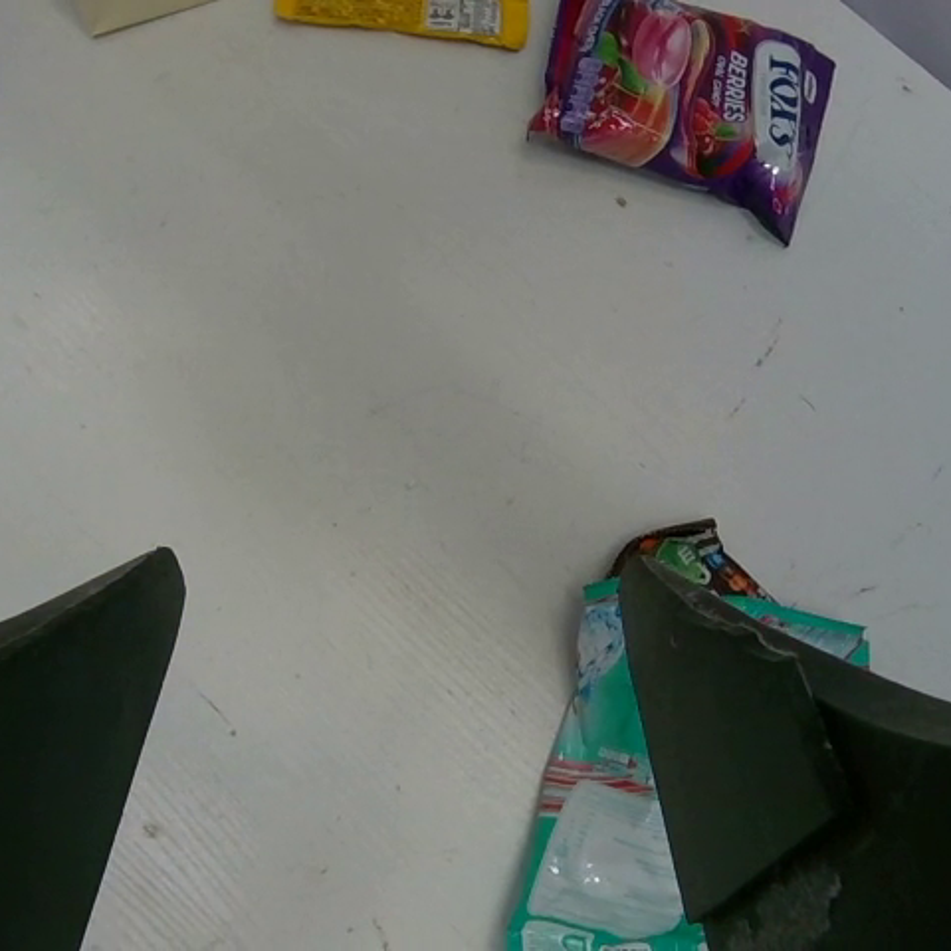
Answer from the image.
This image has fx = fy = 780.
The teal packet at (601, 882) lies roughly 21 centimeters from the fingertips.
